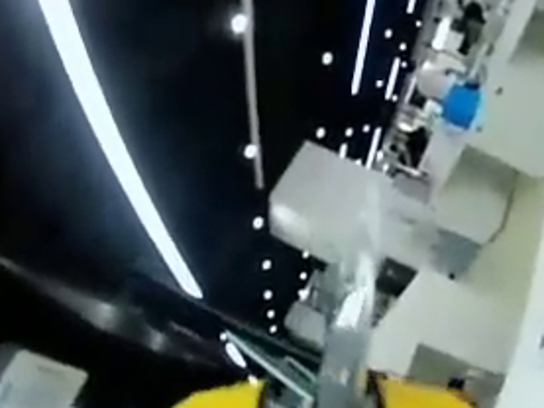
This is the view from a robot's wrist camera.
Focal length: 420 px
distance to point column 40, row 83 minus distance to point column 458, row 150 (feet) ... -3
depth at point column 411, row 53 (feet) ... 17
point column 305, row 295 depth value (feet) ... 19
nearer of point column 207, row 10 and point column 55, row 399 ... point column 55, row 399
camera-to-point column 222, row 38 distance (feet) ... 11
